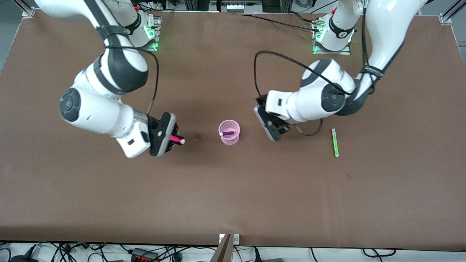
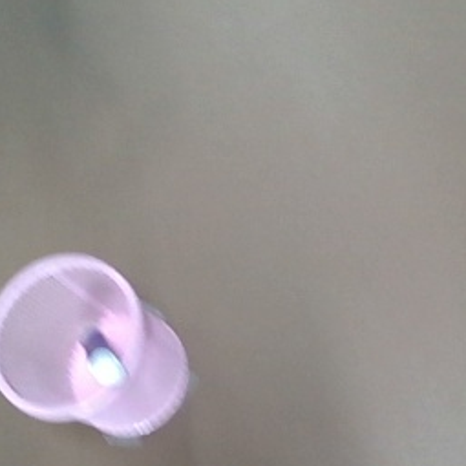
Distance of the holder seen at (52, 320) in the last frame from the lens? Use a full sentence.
The holder seen at (52, 320) in the last frame is at a depth of 40.4 centimeters.
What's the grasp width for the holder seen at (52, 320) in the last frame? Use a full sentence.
The width across the holder seen at (52, 320) in the last frame works out to 8.2 centimeters.
